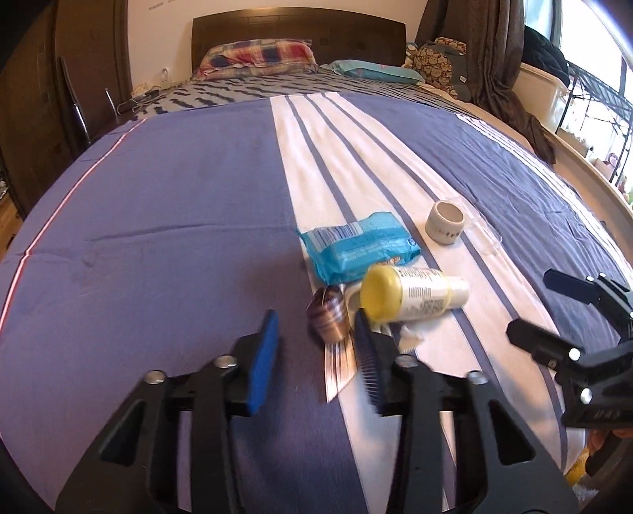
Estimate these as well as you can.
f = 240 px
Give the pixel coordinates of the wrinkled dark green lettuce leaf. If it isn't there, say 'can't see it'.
can't see it
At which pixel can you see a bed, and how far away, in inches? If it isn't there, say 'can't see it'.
(158, 237), 7 inches
